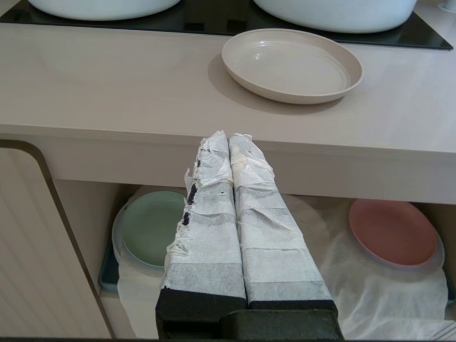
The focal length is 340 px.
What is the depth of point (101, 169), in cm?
43.9
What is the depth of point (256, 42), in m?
0.542
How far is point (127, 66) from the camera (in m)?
0.489
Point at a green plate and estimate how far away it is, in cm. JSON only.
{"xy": [150, 228], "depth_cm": 78.0}
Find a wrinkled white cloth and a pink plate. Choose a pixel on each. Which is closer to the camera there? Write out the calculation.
Wrinkled white cloth: pixel (385, 291), depth ~ 71.2 cm
Pink plate: pixel (393, 231), depth ~ 78.7 cm
Comparison: 71.2 < 78.7
Closer to the camera: wrinkled white cloth
